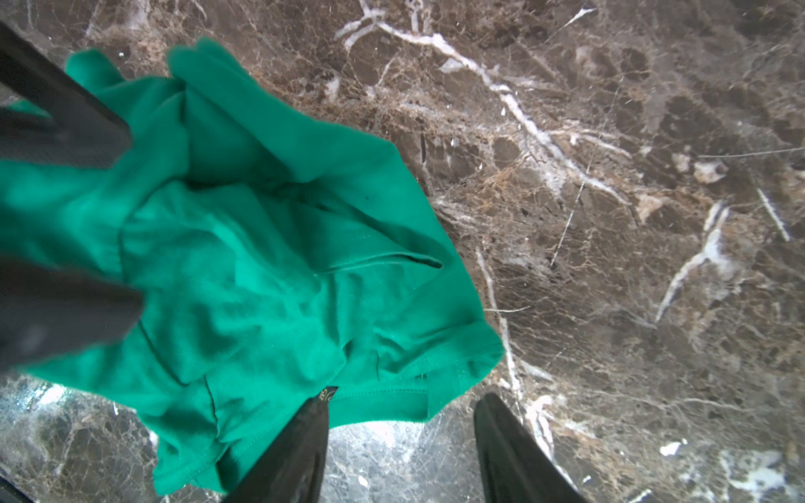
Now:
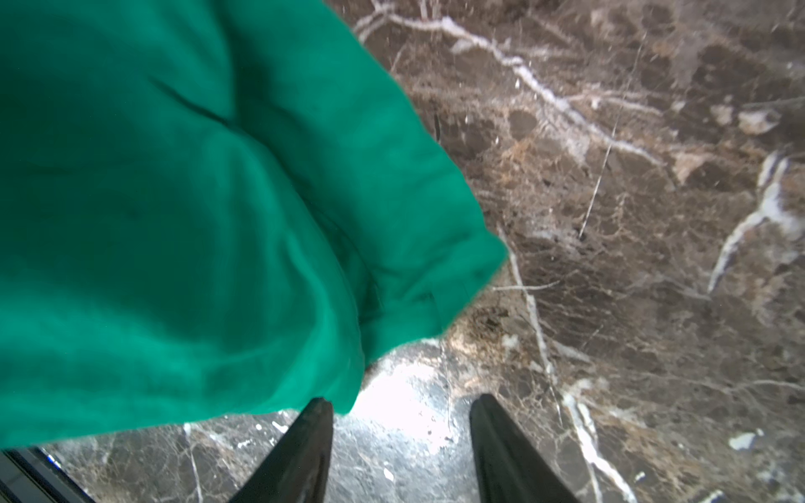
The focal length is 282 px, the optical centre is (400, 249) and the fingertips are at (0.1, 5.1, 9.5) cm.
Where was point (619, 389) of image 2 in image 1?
[575, 405]
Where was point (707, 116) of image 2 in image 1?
[669, 163]
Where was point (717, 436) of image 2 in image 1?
[651, 445]
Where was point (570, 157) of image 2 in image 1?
[547, 189]
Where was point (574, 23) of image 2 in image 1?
[560, 57]
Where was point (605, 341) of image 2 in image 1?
[566, 362]
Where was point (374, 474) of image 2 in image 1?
[349, 481]
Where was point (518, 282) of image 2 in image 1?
[493, 305]
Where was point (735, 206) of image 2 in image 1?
[684, 247]
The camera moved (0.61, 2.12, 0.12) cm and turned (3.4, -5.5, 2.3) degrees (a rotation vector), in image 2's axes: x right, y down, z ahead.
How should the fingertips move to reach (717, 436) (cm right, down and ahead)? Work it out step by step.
Match in image 1: (651, 445)
Lens distortion: small, but non-square pixels can throw off triangulation
Depth: about 13.9 cm
Right of the camera: about 15.7 cm
Down from the camera: about 8.6 cm
From the fingertips = (right, down, depth) - fingertips = (15.7, 8.6, 13.9) - (0.1, 5.1, 9.5) = (15.6, 3.5, 4.4) cm
Between the fingers? no
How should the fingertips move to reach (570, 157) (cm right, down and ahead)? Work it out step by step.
Match in image 1: (547, 189)
Lens distortion: small
Without the rotation = (547, 189) rotated by (-3.4, 5.5, -2.3) degrees = (579, 197)
Shift in y = 197 - 157 = 40 px
Pixels from centre = 197 - 249 = -52 px
Depth = (focal length * move down - pixels from centre * move ahead) / shift = (282 * 2.12 - (-52) * 0.12) / 40 = (597.84 - (-6.24)) / 40 = 604.08 / 40 = 15.1 cm
Right of the camera: about 9.1 cm
Down from the camera: about -4.6 cm
From the fingertips = (right, down, depth) - fingertips = (9.1, -4.6, 15.1) - (0.1, 5.1, 9.5) = (9.0, -9.7, 5.6) cm
Between the fingers? no
